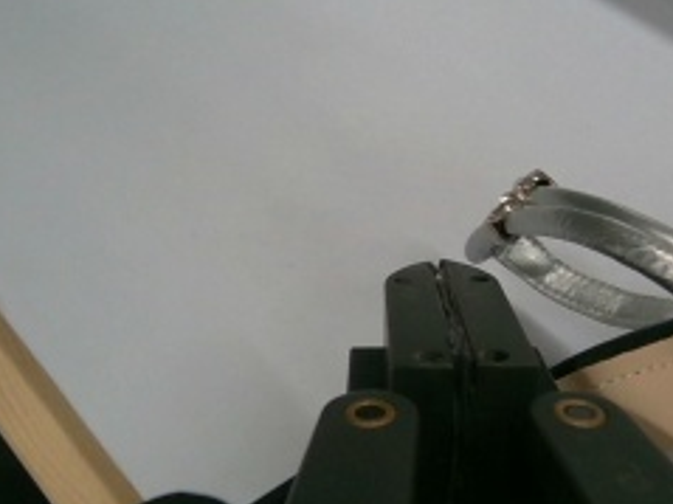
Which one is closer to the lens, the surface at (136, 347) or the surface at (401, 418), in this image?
When the surface at (136, 347) and the surface at (401, 418) are compared by distance to the camera, the closer is the surface at (401, 418).

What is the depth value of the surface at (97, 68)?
The camera is separated from the surface at (97, 68) by 21.7 centimeters.

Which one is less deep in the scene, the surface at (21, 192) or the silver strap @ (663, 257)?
Of the silver strap @ (663, 257) and the surface at (21, 192), the one nearer the lens is the silver strap @ (663, 257).

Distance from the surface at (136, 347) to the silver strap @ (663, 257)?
The vector from the silver strap @ (663, 257) to the surface at (136, 347) has a length of 12.8 centimeters.

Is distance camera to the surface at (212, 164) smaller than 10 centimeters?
No

